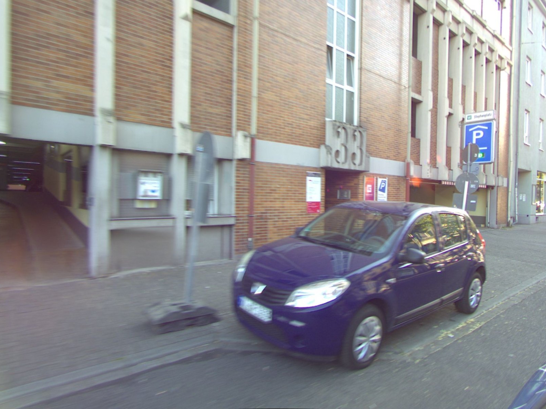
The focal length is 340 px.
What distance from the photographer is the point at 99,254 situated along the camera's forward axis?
18.0 feet

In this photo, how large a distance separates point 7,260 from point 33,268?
741 mm

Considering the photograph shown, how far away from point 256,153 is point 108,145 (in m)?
2.98

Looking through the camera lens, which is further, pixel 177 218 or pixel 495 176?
pixel 495 176

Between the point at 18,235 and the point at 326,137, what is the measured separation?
24.8ft

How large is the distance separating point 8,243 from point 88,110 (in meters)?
3.70

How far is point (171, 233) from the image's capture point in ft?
21.1

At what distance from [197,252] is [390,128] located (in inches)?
286

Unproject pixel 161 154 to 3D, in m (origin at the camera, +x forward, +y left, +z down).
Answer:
(6.38, 2.09, -0.91)

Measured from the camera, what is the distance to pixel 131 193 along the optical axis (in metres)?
6.06

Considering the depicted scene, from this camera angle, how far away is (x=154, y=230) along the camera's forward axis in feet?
20.4

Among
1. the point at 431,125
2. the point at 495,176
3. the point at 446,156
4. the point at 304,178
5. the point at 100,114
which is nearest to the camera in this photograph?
the point at 100,114

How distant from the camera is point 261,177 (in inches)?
296

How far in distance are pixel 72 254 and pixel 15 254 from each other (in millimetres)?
1014

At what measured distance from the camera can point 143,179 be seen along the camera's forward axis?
234 inches

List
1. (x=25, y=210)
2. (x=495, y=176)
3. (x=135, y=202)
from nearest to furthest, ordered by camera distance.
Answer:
1. (x=135, y=202)
2. (x=25, y=210)
3. (x=495, y=176)

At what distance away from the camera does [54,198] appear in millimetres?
10851

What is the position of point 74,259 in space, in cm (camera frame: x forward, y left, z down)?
(627, 362, 97)

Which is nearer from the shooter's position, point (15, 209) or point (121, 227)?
point (121, 227)

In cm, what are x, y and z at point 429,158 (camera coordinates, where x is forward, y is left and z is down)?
(1211, -565, -161)

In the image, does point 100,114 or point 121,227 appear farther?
point 121,227

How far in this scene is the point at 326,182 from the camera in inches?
415

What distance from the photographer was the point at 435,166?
12.8 m
